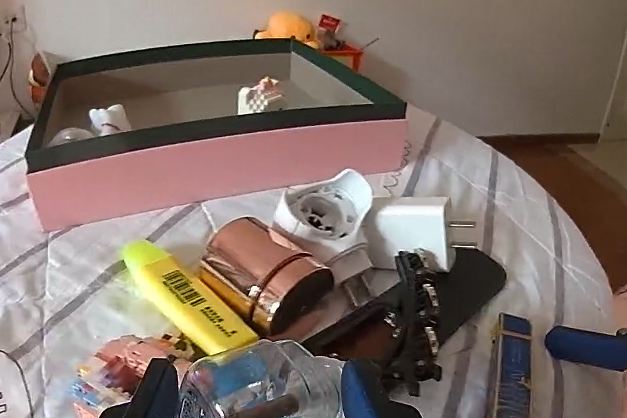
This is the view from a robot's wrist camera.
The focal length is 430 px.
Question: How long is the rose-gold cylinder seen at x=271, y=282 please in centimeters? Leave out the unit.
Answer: 5.8

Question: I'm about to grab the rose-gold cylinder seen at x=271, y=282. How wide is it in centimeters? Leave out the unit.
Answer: 3.7

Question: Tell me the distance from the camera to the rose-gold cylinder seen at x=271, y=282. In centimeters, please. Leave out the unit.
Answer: 18.8

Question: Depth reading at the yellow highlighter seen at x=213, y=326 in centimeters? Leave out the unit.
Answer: 18.5

